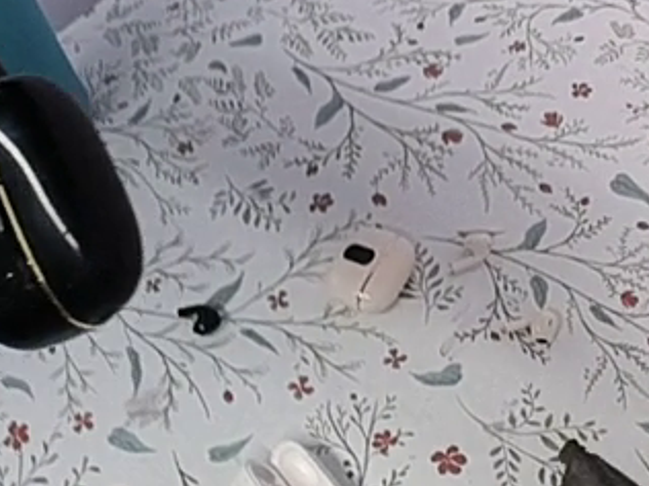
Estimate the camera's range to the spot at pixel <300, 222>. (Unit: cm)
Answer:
46.3 centimetres
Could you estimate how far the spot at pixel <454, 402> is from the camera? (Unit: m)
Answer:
0.368 metres
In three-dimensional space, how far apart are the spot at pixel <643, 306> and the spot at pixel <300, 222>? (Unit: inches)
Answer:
8.8 inches
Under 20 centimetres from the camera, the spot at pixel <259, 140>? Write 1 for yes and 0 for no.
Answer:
0
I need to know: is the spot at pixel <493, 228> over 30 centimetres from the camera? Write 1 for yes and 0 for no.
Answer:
1
